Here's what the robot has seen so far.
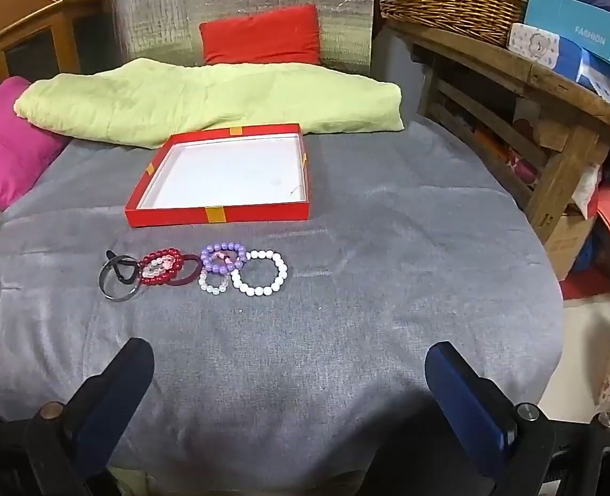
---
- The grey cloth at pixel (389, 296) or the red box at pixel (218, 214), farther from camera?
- The red box.
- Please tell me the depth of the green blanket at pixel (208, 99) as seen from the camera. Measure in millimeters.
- 633 millimetres.
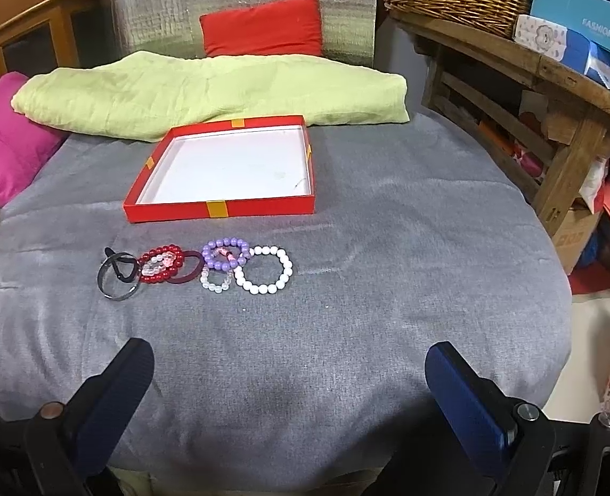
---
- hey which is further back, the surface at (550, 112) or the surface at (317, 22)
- The surface at (317, 22).
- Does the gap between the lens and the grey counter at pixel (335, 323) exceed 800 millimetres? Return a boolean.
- False
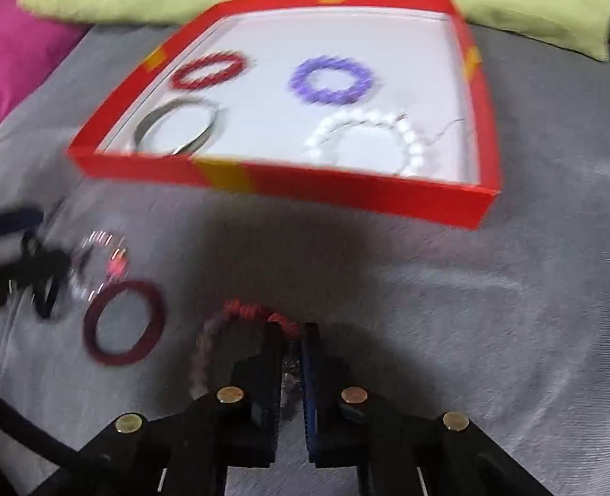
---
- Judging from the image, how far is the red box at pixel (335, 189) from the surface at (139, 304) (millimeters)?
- 110 millimetres.
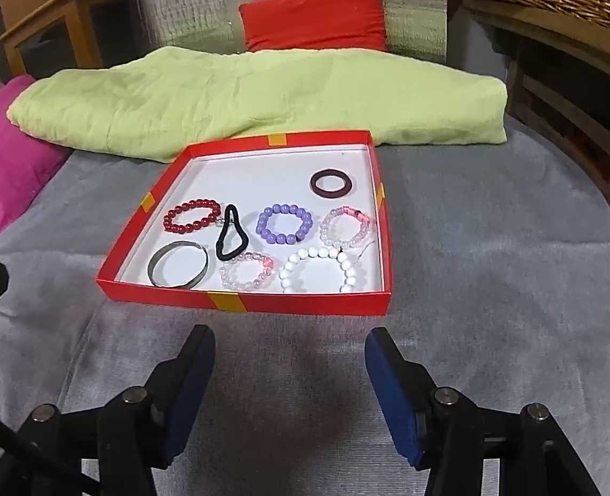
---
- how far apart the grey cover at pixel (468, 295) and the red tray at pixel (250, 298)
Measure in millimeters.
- 184 millimetres.
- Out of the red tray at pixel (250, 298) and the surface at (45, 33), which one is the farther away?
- The surface at (45, 33).
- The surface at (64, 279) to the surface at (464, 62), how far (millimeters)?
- 1162 millimetres.
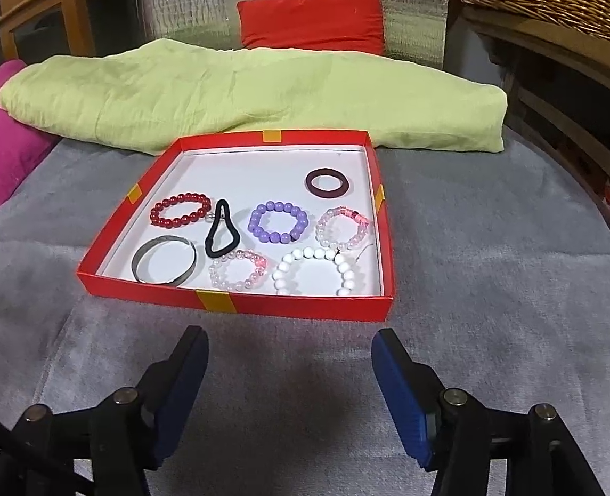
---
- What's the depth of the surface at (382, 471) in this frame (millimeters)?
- 159 millimetres.
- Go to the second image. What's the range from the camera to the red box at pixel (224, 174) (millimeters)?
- 499 millimetres.
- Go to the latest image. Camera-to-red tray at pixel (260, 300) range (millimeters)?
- 226 millimetres.
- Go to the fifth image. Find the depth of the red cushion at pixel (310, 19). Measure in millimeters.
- 744 millimetres.
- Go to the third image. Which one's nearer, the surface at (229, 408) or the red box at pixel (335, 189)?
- The surface at (229, 408).
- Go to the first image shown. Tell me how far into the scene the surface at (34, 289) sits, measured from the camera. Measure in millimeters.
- 344 millimetres.
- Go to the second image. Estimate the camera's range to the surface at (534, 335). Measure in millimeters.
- 326 millimetres.
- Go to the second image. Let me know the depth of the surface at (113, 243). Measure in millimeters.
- 397 millimetres.
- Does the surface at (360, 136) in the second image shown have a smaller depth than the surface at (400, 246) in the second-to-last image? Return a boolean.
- False
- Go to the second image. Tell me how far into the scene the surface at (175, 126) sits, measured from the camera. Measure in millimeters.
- 595 millimetres.
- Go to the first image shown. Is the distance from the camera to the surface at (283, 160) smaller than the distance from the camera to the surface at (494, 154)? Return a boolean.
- True
